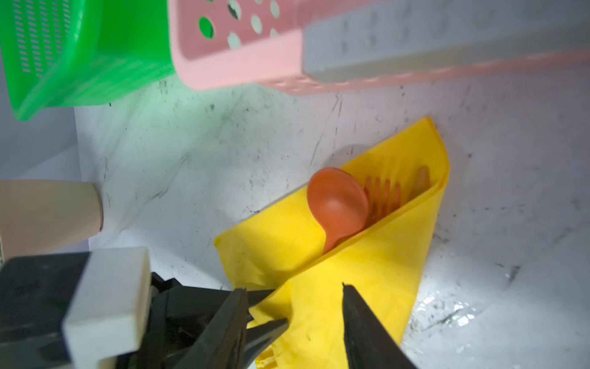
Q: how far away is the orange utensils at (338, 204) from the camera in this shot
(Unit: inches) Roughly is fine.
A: 5 in
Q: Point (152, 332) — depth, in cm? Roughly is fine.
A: 13 cm
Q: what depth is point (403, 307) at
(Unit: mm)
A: 114 mm
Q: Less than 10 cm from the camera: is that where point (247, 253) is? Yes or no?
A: No
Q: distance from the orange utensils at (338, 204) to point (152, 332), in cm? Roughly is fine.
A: 14 cm
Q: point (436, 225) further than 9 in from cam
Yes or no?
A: No
